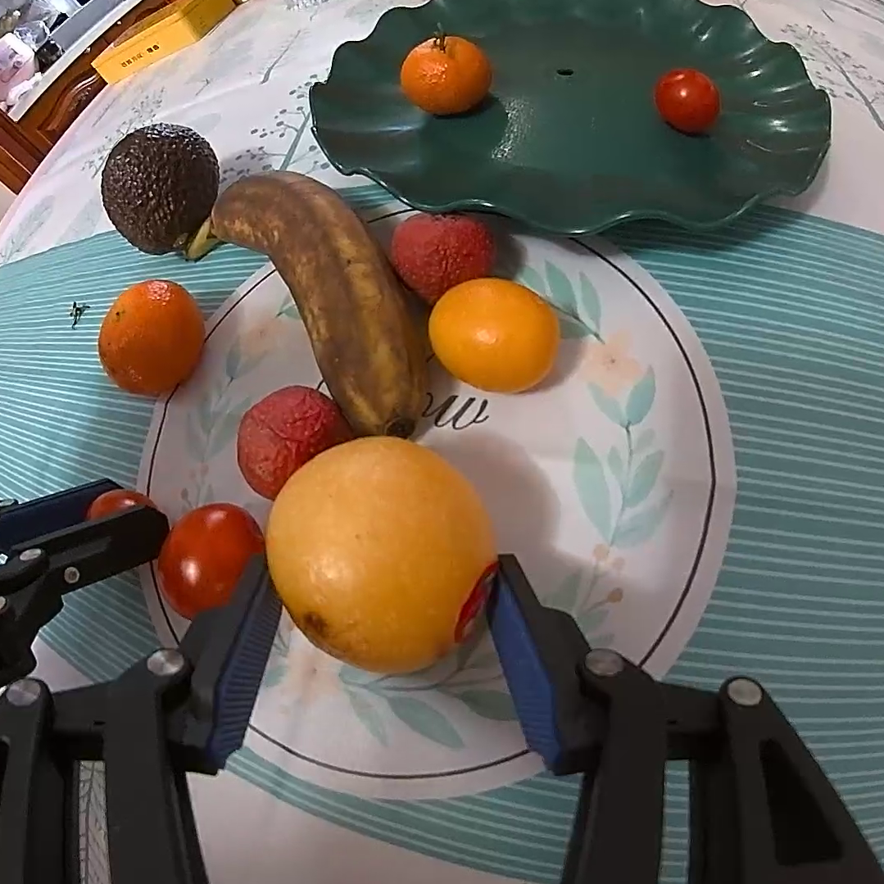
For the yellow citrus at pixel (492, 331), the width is 4 centimeters.
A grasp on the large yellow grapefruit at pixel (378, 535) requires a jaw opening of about 5 centimeters.
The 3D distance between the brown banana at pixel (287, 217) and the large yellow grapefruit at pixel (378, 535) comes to 12 centimeters.
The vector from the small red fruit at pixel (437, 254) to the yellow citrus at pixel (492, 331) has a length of 3 centimeters.
